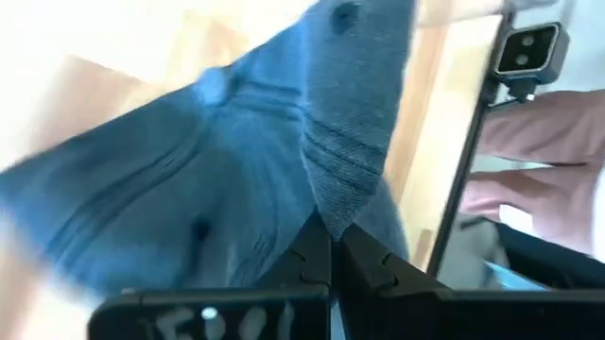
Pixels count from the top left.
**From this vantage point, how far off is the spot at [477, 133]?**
31.3cm

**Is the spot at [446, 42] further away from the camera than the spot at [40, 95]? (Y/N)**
Y

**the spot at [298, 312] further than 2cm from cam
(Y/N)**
Y

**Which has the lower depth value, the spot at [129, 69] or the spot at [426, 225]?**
the spot at [129, 69]

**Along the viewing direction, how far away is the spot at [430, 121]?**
27.9cm

